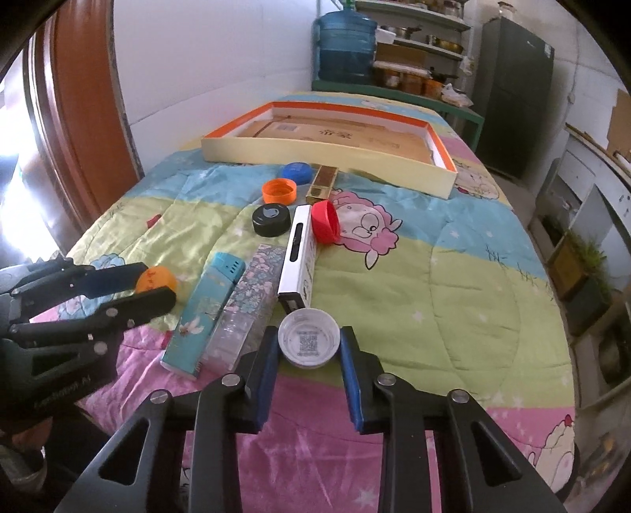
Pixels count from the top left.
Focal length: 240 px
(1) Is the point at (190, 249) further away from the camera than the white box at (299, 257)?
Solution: Yes.
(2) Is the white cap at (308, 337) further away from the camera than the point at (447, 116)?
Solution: No.
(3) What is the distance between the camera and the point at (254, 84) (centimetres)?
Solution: 46.8 centimetres.
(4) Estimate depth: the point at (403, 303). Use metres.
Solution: 0.143 metres.
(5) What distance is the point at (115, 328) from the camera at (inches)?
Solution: 3.5 inches.
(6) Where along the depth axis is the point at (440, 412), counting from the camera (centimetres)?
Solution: 6.3 centimetres.
